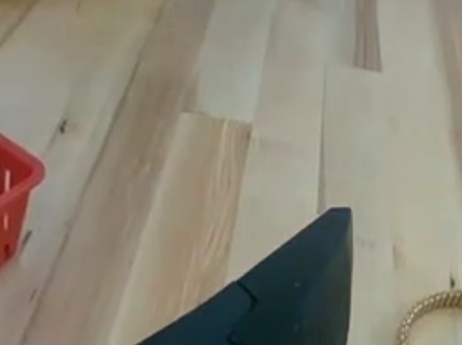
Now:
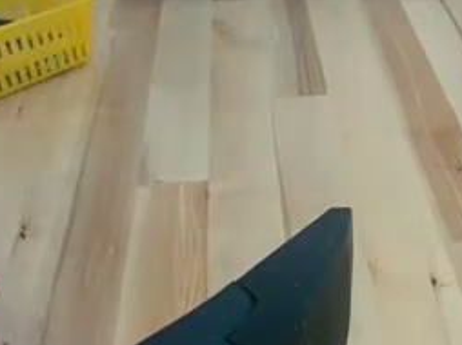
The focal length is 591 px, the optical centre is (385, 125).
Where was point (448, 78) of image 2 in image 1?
out of view
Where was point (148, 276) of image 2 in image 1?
[178, 203]
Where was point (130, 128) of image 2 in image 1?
[184, 52]
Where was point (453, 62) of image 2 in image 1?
out of view
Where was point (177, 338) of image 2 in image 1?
on the gripper
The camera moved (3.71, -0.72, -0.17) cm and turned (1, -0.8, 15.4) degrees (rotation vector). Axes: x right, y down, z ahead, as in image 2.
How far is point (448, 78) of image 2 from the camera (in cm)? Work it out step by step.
Same point in image 1: out of view, so can't triangulate
Depth by eye ≈ 47.5 cm
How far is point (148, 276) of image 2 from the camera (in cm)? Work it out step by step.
Same point in image 1: (178, 203)
Lens distortion: small
Without the rotation = (178, 203) rotated by (-1, 0.8, -15.4) degrees = (216, 264)
Disparity in x = 216 − 148 = 68 px
Pixels from centre = 216 − 385 = -169 px
Depth = (focal length × move right − pixels from centre × move ahead) / disparity = (591 × 3.71 − (-169) × (-0.17)) / 68 = (2192.61 − 28.73) / 68 = 2163.88 / 68 = 31.8 cm
